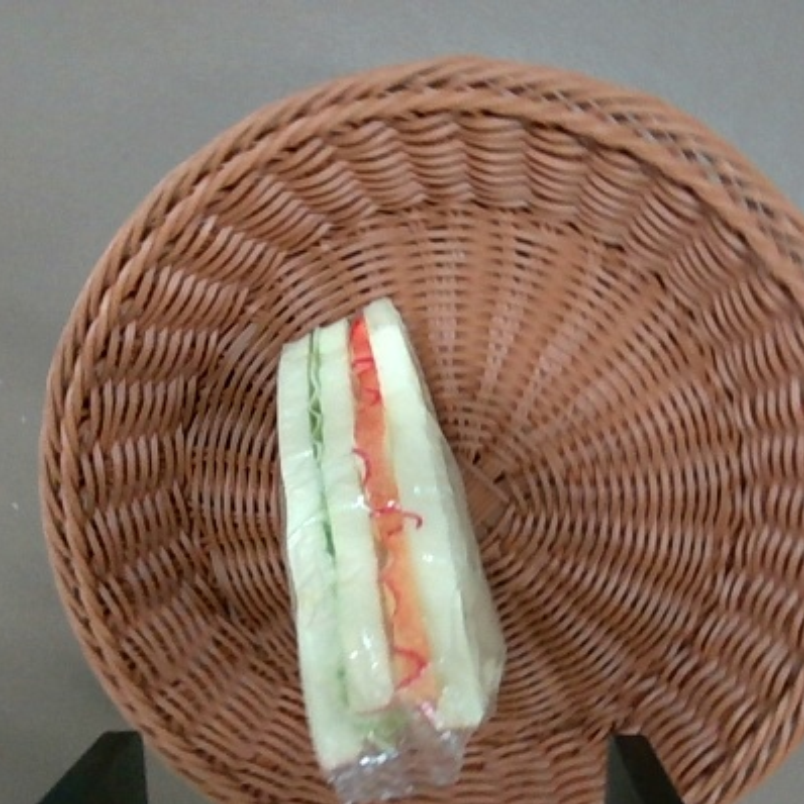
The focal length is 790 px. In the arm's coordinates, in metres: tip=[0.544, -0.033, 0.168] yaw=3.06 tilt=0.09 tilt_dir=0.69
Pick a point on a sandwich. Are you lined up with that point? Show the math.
Sandwich: pixel (374, 546)
Going straight down, the gripper lands at: (405, 648)
Error right in the picture ≈ -0.011 m
Error up in the picture ≈ 0.022 m
Picture right, in the arm's axes = (cos(yaw), sin(yaw)) = (cos(3.06), sin(3.06)) = (-0.997, 0.082)
Picture up, in the arm's axes = (-sin(yaw), cos(yaw)) = (-0.082, -0.997)
Move = error right × picture right + error up × picture up = -0.011 × (-0.997, 0.082) + 0.022 × (-0.082, -0.997) = (0.009, -0.023) m
Target = tip + move = (0.544, -0.033) + (0.009, -0.023) = (0.553, -0.056) m
Distance to move = √(0.009² + (-0.023)²) = 0.025 m
Lined up (within 0.02 m)? 0.025 ≥ 0.02, so no
